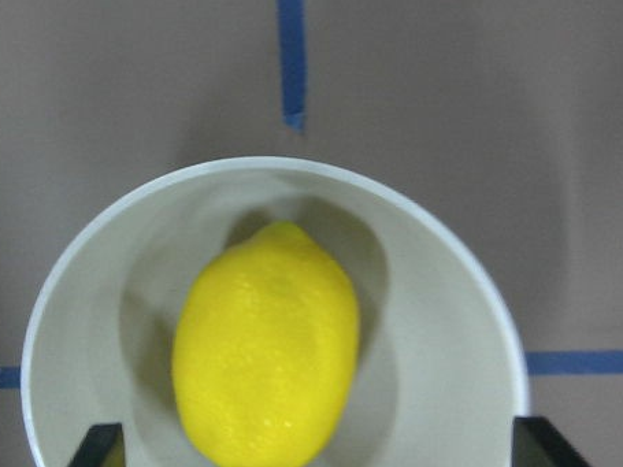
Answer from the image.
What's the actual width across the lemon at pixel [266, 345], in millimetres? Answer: 75mm
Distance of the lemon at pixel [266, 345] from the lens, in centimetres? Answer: 19.7cm
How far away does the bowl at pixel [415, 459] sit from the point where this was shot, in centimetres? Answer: 22.5cm
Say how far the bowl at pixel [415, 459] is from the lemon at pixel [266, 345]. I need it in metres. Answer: 0.076m
